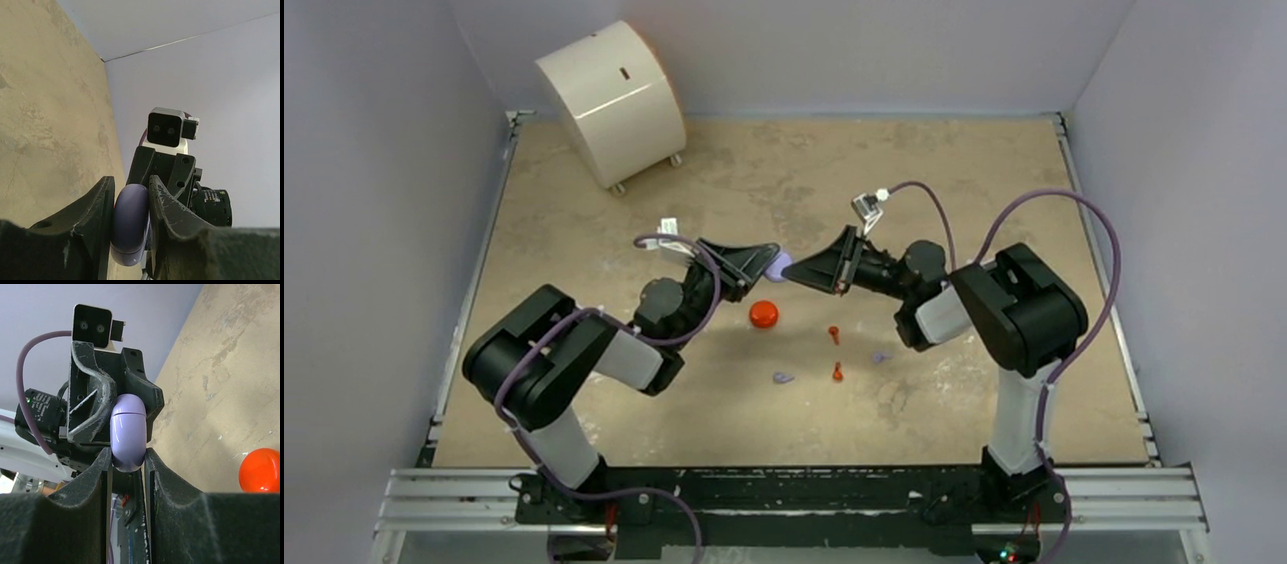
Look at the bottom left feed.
Need the left-right offset of the red-orange case located at column 266, row 470 wrt the fingertips. [centimetres]
Answer:
Just about 11.9 centimetres right.
Find the distance between the red-orange case located at column 266, row 470 and the camera. [centimetres]
Answer:
19.8 centimetres from the camera.
